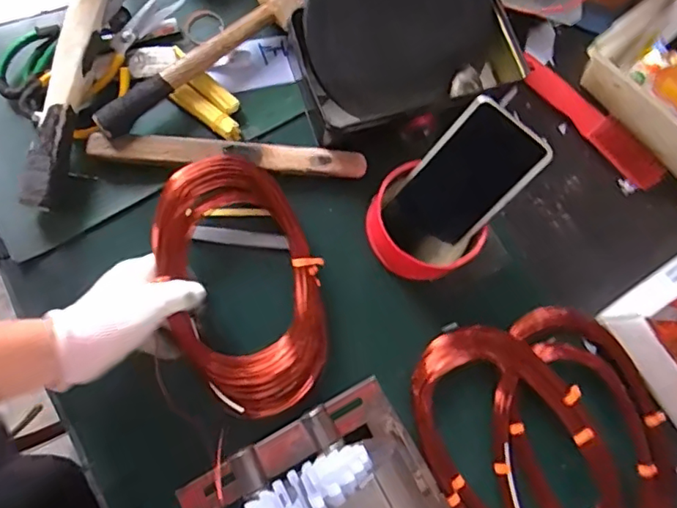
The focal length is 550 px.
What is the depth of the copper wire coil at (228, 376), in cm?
52.2
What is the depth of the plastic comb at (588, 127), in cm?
59.9
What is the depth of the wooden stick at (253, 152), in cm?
56.7
